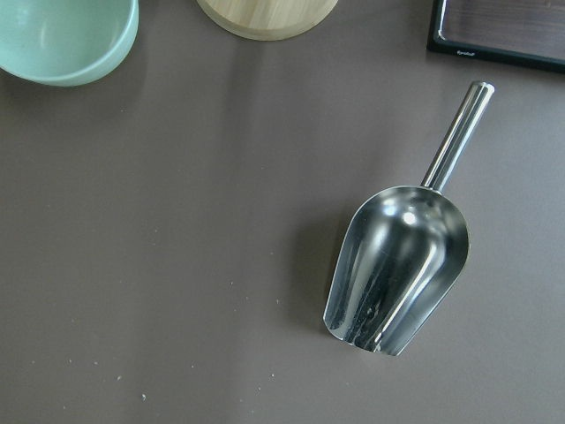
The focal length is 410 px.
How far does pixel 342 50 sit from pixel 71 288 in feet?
1.06

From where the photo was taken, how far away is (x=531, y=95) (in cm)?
37.3

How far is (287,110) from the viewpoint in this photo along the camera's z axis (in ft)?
1.22

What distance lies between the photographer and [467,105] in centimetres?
31.6

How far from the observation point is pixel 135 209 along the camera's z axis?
0.37 meters

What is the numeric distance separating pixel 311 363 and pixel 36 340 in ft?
0.79

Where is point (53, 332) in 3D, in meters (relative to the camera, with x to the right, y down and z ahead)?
(-0.202, 0.107, 0.358)

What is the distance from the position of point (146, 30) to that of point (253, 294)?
0.863ft

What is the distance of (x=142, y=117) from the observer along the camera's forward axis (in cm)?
37.3

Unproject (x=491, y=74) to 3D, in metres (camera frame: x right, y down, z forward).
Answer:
(0.191, -0.125, 0.375)

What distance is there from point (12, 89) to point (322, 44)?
0.949 feet

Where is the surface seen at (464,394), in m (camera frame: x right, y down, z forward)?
(0.157, 0.159, 0.353)

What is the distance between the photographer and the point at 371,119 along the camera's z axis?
1.220ft

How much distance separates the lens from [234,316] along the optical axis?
1.176 ft

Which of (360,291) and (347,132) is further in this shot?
(347,132)

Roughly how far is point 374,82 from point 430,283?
18.5cm

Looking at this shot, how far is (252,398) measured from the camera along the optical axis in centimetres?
35.3

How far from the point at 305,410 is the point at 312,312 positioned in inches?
3.29

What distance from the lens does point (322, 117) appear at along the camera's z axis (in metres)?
0.37
